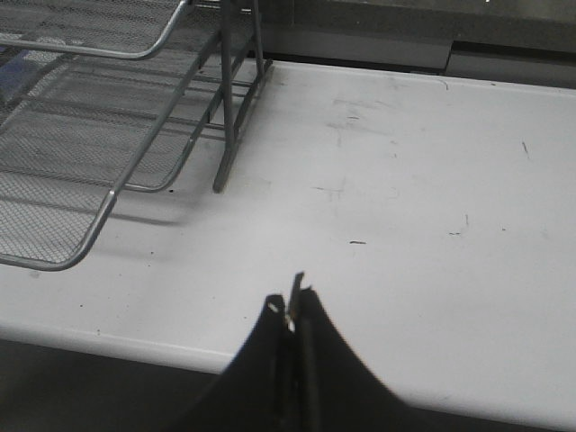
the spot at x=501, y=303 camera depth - 0.38 metres
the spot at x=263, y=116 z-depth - 0.57 metres
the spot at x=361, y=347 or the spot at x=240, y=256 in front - The spot at x=361, y=347
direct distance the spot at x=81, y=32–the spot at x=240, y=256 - 0.23 metres
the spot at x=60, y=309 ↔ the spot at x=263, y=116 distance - 0.33 metres
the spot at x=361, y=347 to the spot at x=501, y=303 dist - 0.13 metres
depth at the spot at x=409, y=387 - 0.33 metres
